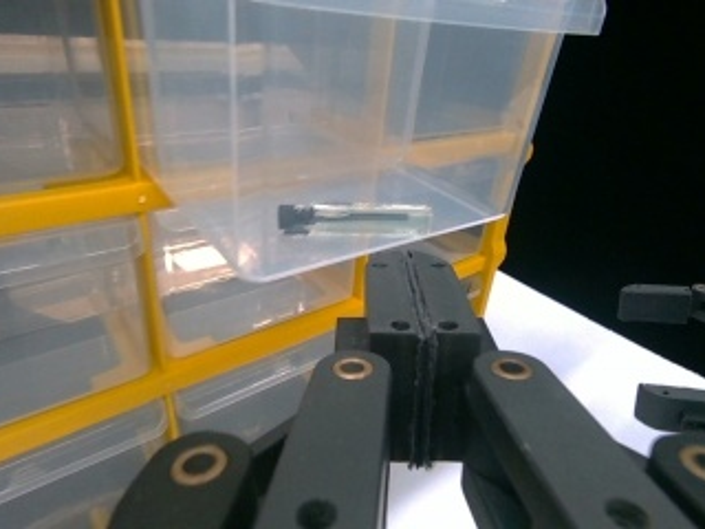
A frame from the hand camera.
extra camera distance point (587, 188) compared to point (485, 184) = 872 mm.
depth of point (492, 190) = 191 mm.
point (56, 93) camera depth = 160 mm.
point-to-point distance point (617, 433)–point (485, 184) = 296 mm.
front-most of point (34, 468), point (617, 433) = Point (34, 468).
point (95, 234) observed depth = 179 mm.
